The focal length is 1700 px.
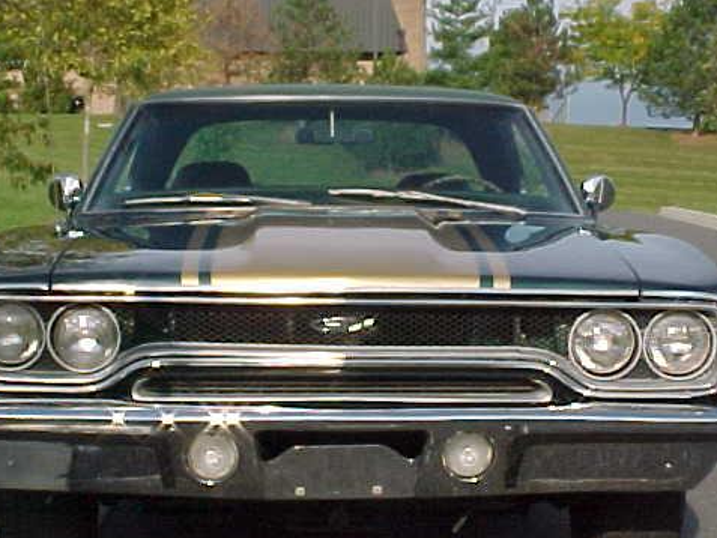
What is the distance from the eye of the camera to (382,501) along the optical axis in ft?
14.8

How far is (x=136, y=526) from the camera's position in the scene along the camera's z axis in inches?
236

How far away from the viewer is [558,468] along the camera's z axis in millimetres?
4500

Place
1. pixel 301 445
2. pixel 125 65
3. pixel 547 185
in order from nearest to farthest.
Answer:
1. pixel 301 445
2. pixel 547 185
3. pixel 125 65

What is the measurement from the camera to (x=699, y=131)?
7896 centimetres

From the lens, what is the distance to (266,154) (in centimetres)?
640

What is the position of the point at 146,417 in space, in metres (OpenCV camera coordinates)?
(-0.54, 0.38, 4.36)

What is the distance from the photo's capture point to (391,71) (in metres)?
55.2

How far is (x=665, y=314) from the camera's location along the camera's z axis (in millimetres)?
4621

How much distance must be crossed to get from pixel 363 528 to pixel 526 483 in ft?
2.01

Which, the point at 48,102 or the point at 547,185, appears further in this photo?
the point at 48,102

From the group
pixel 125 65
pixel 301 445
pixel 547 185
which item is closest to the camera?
pixel 301 445

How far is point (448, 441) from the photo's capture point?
4.42 metres

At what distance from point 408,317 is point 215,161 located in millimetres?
1829

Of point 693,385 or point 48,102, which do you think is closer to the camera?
point 693,385

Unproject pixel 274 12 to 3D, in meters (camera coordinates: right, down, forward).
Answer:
(-3.51, -10.68, 70.99)

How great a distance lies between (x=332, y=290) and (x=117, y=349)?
0.59 metres

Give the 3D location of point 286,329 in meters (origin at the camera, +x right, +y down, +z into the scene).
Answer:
(-0.19, 0.16, 4.48)

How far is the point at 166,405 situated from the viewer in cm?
441

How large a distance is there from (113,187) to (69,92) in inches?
302

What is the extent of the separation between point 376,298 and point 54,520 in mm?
1233

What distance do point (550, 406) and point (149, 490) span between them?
3.55 feet

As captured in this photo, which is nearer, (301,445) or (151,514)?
(301,445)
